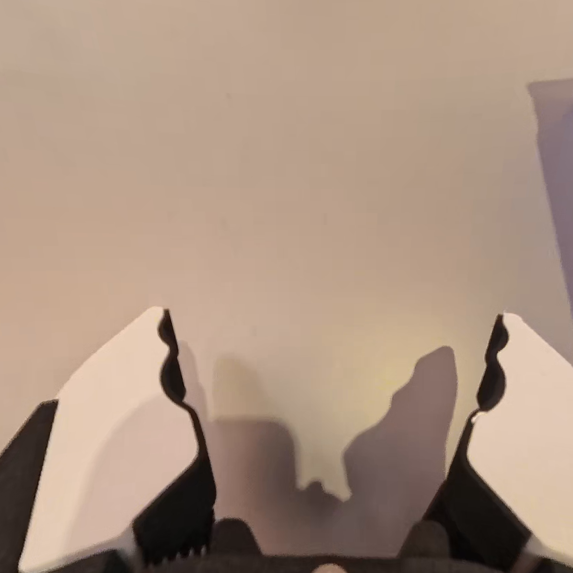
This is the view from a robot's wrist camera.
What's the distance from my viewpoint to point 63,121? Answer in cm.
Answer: That's 23 cm.
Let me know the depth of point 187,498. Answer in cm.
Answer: Approximately 7 cm.
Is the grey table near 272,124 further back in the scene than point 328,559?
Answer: Yes.
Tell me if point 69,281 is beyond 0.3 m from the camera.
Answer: No.
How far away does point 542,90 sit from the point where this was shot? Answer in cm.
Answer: 21 cm.
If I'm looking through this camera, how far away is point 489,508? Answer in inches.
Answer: Roughly 2 in.
